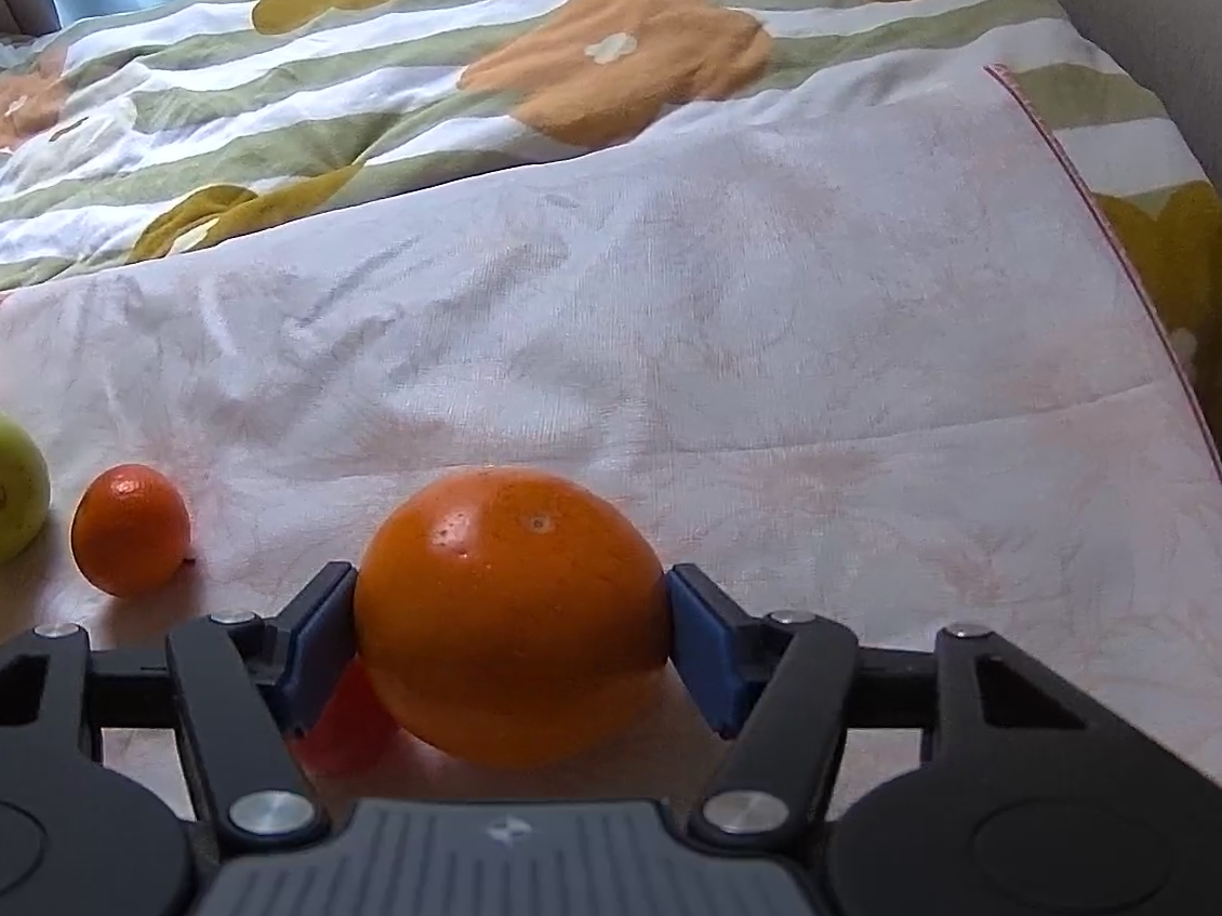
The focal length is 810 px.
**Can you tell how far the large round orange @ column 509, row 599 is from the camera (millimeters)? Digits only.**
117

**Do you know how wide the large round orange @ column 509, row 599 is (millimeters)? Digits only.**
50

